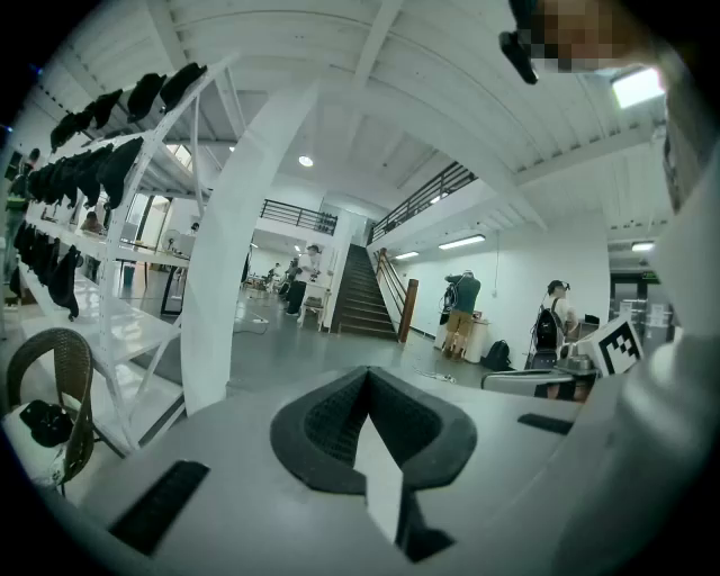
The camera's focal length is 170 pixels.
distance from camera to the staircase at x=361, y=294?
3.99m
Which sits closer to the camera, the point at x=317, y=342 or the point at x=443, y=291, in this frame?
the point at x=317, y=342
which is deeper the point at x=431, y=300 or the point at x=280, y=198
the point at x=280, y=198
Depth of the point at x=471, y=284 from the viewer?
2.53m
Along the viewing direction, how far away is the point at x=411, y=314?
3.09m
